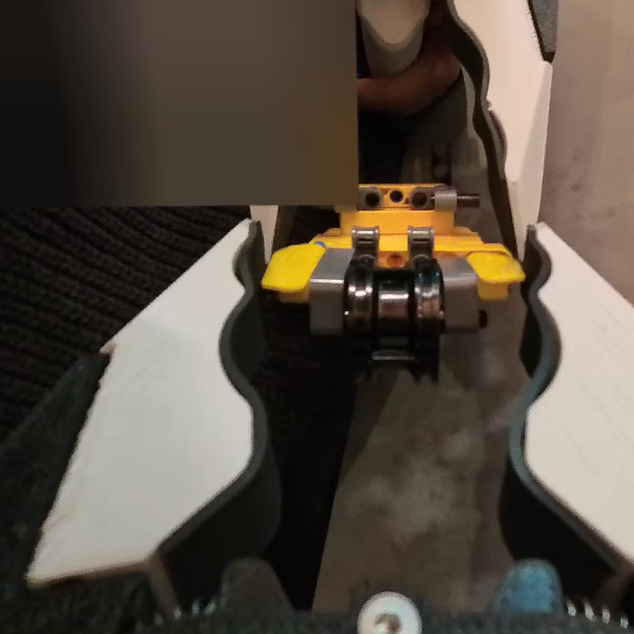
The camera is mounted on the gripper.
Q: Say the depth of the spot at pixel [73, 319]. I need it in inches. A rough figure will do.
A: 8 in
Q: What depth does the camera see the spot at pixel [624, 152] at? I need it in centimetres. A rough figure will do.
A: 18 cm
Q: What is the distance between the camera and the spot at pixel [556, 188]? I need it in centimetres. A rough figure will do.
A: 20 cm
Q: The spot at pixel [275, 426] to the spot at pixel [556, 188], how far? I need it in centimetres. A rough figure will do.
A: 15 cm
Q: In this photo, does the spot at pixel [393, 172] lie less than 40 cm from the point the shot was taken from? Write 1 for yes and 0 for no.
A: 1
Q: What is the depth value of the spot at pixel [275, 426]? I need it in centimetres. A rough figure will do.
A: 23 cm
